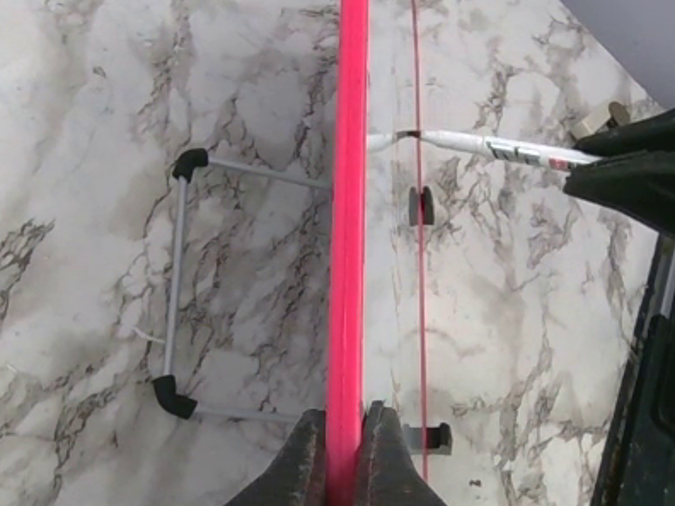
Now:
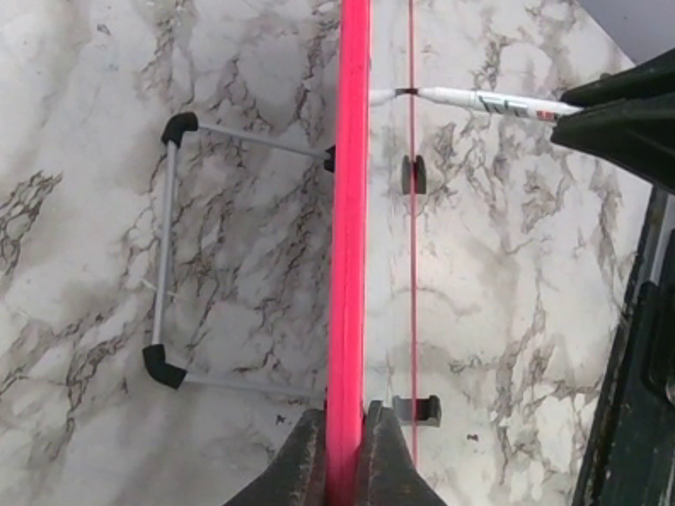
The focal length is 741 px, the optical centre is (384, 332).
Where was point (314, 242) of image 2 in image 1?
[312, 284]
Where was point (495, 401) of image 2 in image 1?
[498, 444]
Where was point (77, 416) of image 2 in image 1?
[65, 473]
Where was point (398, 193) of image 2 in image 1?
[405, 228]
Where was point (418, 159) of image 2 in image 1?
[425, 190]
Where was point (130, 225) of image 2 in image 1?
[123, 272]
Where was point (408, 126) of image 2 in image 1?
[414, 159]
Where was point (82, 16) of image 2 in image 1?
[78, 58]
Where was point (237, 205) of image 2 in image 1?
[234, 248]
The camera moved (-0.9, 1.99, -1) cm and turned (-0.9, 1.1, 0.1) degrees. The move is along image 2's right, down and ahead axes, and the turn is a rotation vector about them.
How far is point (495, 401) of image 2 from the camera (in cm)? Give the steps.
Match in image 1: (498, 444)
Lens distortion: small
With the camera's turn undone = (498, 444) rotated by (0.9, -1.1, -0.1) degrees = (483, 432)
Parallax in y = 432 - 401 = 31 px
Pixels from centre = 432 - 332 = 100 px
Depth = (focal length * move down - pixels from centre * move ahead) / parallax = (741 * 1.99 - 100 * (-1)) / 31 = (1474.59 - (-100)) / 31 = 1574.59 / 31 = 50.8 cm
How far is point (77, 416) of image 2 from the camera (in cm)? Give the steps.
Match in image 1: (65, 473)
Lens distortion: small
With the camera's turn undone = (65, 473) rotated by (0.9, -1.1, -0.1) degrees = (49, 463)
Parallax in y = 463 - 416 = 47 px
Pixels from centre = 463 - 332 = 131 px
Depth = (focal length * move down - pixels from centre * move ahead) / parallax = (741 * 1.99 - 131 * (-1)) / 47 = (1474.59 - (-131)) / 47 = 1605.59 / 47 = 34.2 cm
